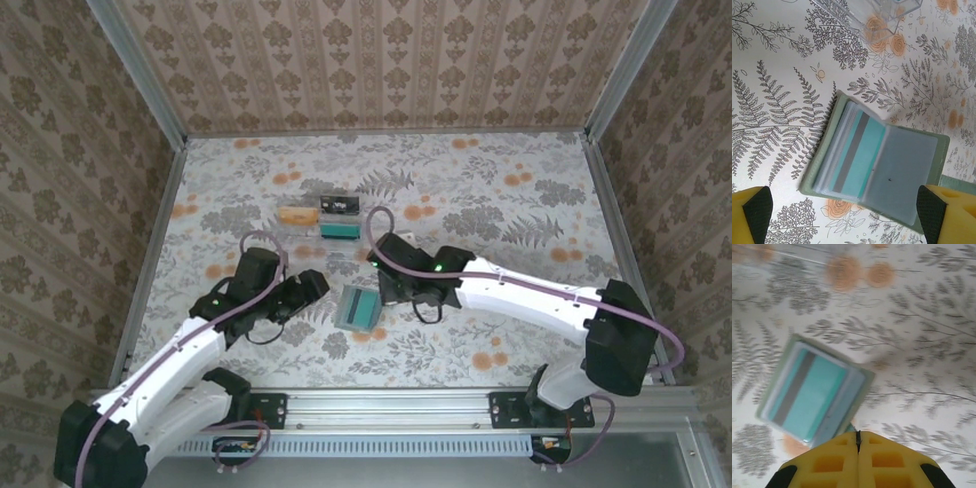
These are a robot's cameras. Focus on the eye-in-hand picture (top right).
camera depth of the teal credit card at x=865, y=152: 221 mm
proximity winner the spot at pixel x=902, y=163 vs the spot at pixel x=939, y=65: the spot at pixel x=902, y=163
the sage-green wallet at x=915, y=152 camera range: 221 mm
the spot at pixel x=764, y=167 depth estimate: 158 mm
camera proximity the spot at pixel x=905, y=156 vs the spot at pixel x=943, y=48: the spot at pixel x=905, y=156
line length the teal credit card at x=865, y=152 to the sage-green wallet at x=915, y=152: 54 mm
